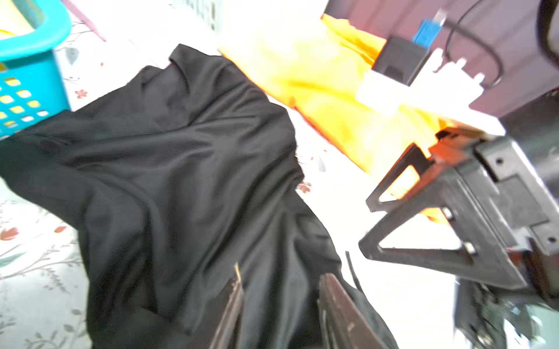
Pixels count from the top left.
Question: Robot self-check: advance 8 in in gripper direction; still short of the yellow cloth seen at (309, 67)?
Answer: Yes

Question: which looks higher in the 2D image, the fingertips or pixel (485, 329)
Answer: The fingertips

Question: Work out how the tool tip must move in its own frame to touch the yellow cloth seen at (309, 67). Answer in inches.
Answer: Right by 2.2 in, then up by 3.5 in, then forward by 13.7 in

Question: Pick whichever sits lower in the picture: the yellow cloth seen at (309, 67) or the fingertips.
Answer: The fingertips

